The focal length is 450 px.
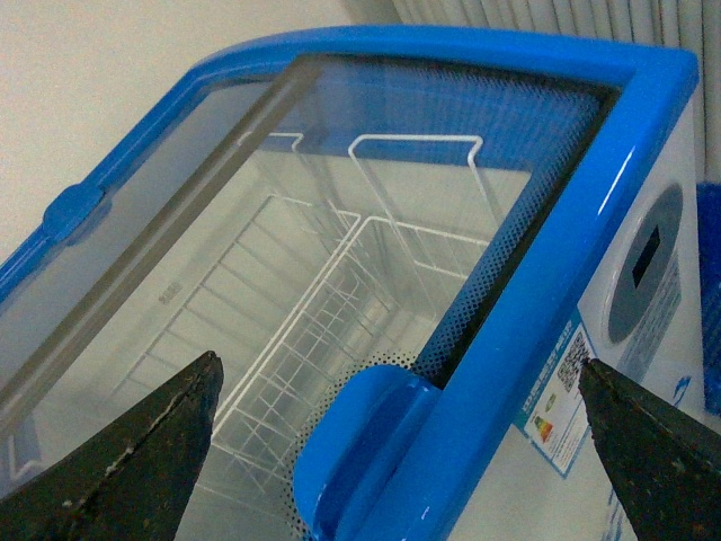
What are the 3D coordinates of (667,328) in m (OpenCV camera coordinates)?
(0.222, 0.037, 0.321)

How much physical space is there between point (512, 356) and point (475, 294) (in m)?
0.040

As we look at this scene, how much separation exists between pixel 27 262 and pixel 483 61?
0.539 meters

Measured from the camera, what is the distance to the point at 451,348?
204mm

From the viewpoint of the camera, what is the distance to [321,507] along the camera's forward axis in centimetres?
17.5

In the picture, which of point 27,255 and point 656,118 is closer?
point 656,118

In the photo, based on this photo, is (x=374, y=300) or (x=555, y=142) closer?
(x=555, y=142)

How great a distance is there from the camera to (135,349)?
607 mm

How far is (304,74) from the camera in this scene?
39.8 centimetres

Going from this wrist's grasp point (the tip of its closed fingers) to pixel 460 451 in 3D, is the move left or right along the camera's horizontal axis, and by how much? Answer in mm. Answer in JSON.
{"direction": "right", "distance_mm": 29}

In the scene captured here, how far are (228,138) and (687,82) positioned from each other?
32.4cm

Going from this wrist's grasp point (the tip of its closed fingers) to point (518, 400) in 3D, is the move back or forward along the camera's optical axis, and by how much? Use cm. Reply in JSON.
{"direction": "forward", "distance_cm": 8.2}

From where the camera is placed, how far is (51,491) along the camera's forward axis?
61mm

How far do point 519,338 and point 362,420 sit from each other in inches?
2.91

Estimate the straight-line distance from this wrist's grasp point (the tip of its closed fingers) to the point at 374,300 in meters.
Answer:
0.581

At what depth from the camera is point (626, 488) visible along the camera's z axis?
8.6cm

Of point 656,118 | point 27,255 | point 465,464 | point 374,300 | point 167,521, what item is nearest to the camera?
point 167,521

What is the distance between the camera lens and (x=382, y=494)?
0.174m

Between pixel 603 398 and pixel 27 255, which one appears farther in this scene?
pixel 27 255

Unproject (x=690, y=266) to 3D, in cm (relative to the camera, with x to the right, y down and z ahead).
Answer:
(24.3, -0.8, 32.8)

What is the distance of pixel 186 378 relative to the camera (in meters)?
0.087

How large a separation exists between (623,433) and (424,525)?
3.93 inches

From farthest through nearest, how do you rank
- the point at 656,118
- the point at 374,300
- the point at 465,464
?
1. the point at 374,300
2. the point at 656,118
3. the point at 465,464

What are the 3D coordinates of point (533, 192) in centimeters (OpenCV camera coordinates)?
(9.2, -4.5, 23.7)

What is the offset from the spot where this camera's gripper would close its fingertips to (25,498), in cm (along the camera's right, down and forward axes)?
(-5.4, 0.9, -4.1)

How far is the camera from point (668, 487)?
3.00 inches

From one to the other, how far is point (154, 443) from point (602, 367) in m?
0.089
